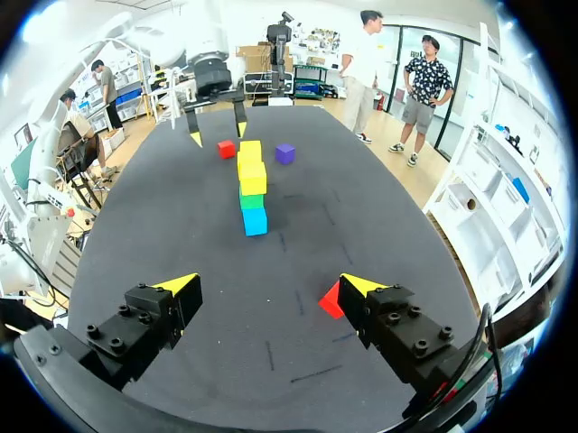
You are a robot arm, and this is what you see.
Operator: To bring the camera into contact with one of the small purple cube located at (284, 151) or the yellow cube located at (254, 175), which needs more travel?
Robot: the small purple cube
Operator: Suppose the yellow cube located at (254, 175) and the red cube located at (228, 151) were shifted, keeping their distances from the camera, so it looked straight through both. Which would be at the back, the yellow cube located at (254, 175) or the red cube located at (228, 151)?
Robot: the red cube
